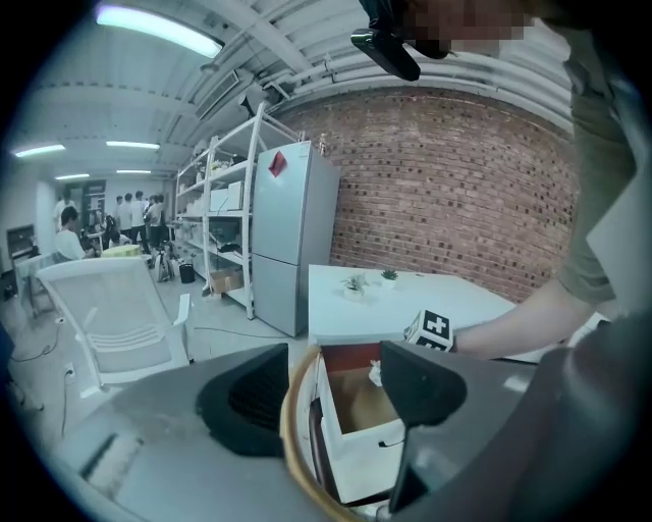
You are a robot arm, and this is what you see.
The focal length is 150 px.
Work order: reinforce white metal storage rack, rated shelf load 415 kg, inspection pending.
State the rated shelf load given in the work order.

415 kg

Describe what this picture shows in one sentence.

A wide-angle view from a gripper shows a person reaching over a white table with small potted plants, with a refrigerator, shelves and a brick wall behind and a group of people in the background.

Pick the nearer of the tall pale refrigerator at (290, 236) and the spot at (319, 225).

The tall pale refrigerator at (290, 236).

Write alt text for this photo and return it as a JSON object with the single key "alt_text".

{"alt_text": "Fisheye view of a workshop-like room with a brick wall, a pale refrigerator, white shelving, a mesh-backed chair and a person's arm reaching over a white table."}

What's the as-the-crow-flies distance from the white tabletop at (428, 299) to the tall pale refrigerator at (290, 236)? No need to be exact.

87 cm.

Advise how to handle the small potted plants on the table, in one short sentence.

Grip each one gently by its pot and keep it upright so the leaves aren't crushed.

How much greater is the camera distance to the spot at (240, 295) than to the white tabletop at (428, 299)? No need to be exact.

84 cm.

